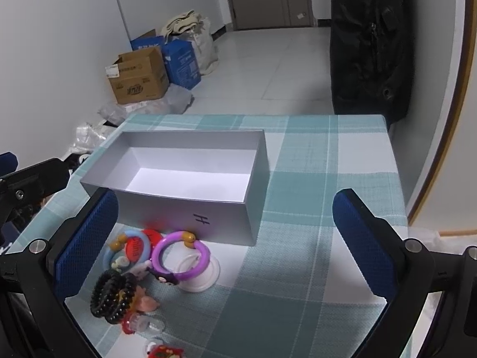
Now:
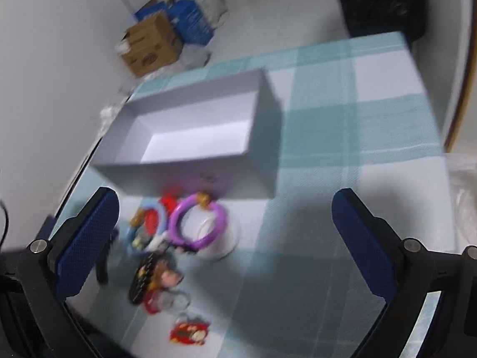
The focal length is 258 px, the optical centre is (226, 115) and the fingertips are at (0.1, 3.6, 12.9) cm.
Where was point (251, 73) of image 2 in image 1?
[253, 133]
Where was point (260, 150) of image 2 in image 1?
[252, 202]
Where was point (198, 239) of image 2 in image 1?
[180, 272]
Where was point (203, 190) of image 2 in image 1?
[188, 229]
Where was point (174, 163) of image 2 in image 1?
[163, 199]
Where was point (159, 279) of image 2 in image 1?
[138, 303]
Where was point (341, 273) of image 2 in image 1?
[311, 315]
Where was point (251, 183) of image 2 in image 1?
[237, 230]
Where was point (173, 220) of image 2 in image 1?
[156, 251]
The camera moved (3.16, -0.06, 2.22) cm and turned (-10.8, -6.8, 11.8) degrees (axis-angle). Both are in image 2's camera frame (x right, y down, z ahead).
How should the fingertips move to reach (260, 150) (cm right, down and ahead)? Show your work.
Same point in image 1: (252, 202)
Lens distortion: small
Without the rotation = (252, 202) rotated by (10.8, 6.8, -11.8) degrees = (294, 142)
Disparity in x = 294 - 260 = 34 px
Pixels from centre = 294 - 226 = 68 px
Depth = (focal length · move right - pixels from centre · move ahead) / disparity = (258 · 3.16 - 68 · 2.22) / 34 = (815.28 - 150.96) / 34 = 664.32 / 34 = 19.5 cm
Right of the camera = (x - centre x) · depth / focal length = (260 - 226) · 19.5 / 258 = 2.6 cm
Down from the camera = (y - centre y) · depth / focal length = (150 - 115) · 19.5 / 258 = 2.6 cm
From the fingertips = (right, down, depth) - fingertips = (2.6, 2.6, 19.5) - (0.1, 3.6, 12.9) = (2.5, -1.0, 6.6) cm
Between the fingers? no
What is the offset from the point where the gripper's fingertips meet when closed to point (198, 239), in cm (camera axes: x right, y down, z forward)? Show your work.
Same point in image 1: (180, 272)
Lens distortion: large, but it has little effect on this depth
Without the rotation = (180, 272) rotated by (10.8, 6.8, -11.8) degrees = (239, 213)
Disparity in x = 239 - 198 = 41 px
Pixels from centre = 239 - 226 = 13 px
Depth = (focal length · move right - pixels from centre · move ahead) / disparity = (258 · 3.16 - 13 · 2.22) / 41 = (815.28 - 28.86) / 41 = 786.42 / 41 = 19.2 cm
Right of the camera ≈ -2.3 cm
Down from the camera ≈ 10.2 cm
From the fingertips = (right, down, depth) - fingertips = (-2.3, 10.2, 19.2) - (0.1, 3.6, 12.9) = (-2.4, 6.6, 6.3) cm
Between the fingers? no
